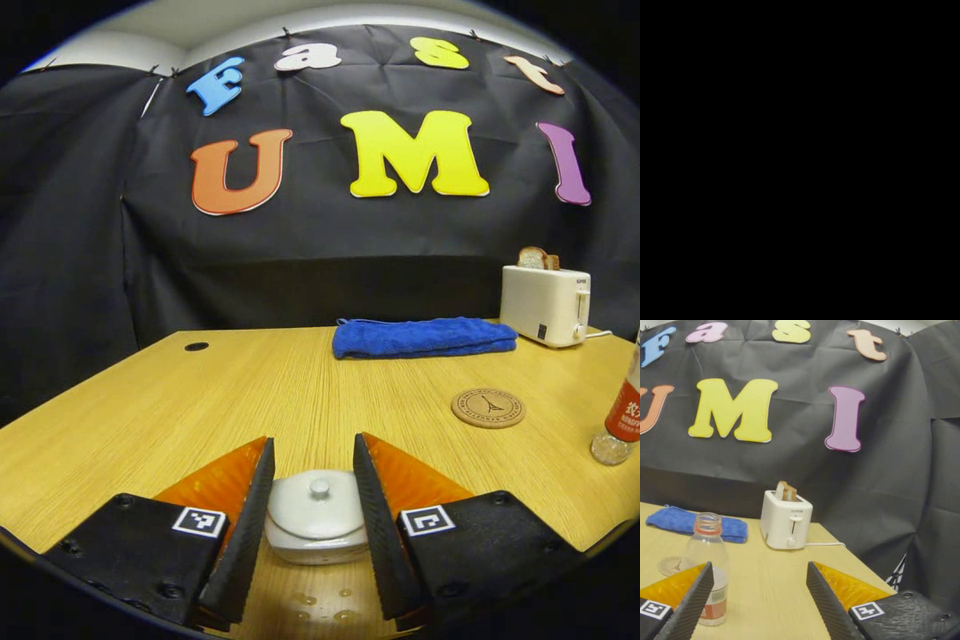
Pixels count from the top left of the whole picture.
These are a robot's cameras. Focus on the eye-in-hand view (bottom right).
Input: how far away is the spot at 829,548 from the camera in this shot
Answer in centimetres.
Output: Approx. 59.4cm
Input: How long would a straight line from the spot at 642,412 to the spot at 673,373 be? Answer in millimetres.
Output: Approx. 282mm
